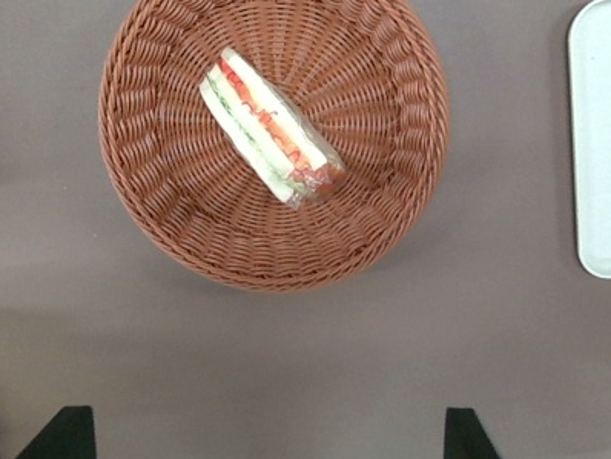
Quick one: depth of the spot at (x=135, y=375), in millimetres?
The depth is 627 mm.
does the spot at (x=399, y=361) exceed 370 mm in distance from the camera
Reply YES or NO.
YES
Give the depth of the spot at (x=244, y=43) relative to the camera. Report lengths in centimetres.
It's 51.6 cm away.
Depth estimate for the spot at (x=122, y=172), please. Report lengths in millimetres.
I'd say 509 mm.
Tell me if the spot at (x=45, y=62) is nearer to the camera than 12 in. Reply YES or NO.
NO
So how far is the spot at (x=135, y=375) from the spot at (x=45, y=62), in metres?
Estimated: 0.321 m.
